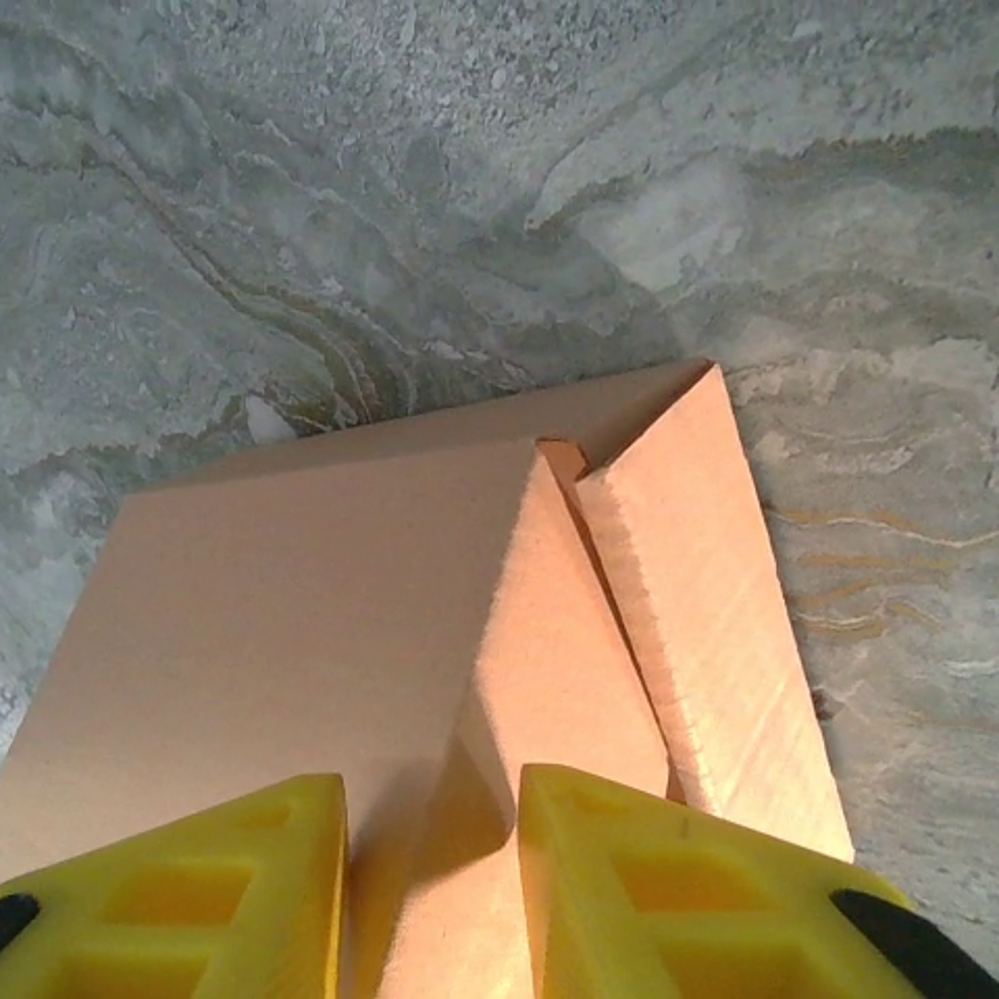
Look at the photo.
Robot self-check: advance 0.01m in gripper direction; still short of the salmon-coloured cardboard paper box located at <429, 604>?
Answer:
Yes.
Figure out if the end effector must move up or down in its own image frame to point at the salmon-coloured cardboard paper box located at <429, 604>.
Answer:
up
